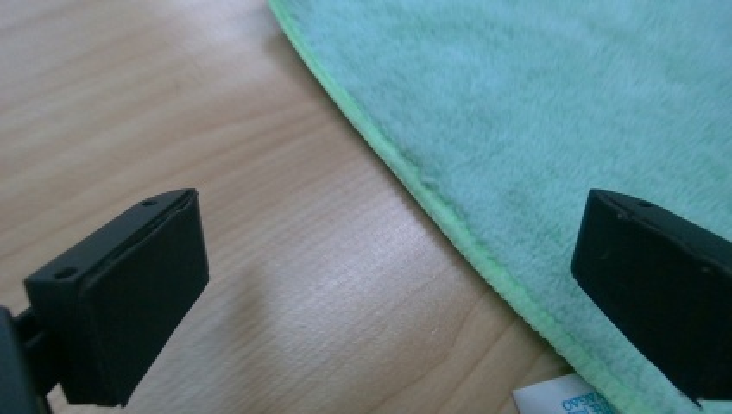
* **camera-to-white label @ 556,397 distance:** 10.2 cm
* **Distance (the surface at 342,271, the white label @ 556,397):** 6.9 cm
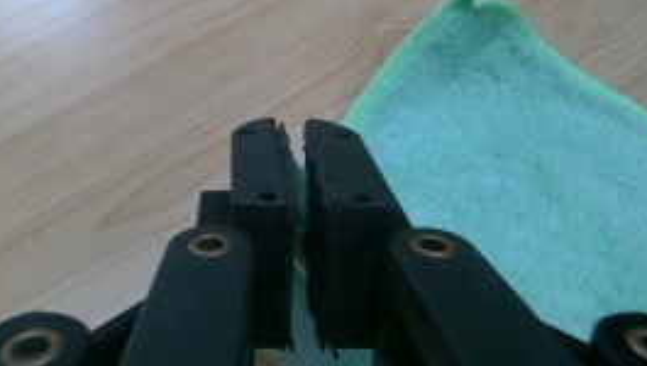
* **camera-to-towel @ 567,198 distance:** 19.9 cm
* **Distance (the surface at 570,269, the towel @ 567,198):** 2.7 cm
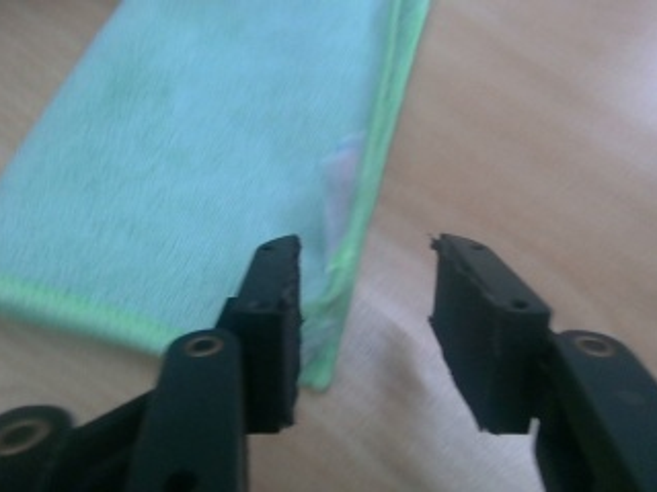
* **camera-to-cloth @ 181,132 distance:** 16.5 cm
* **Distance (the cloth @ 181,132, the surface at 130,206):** 3.4 cm
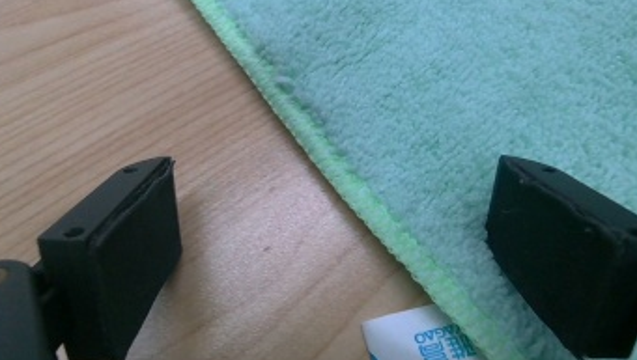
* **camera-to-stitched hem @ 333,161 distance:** 10.8 cm
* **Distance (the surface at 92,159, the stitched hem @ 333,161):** 6.5 cm
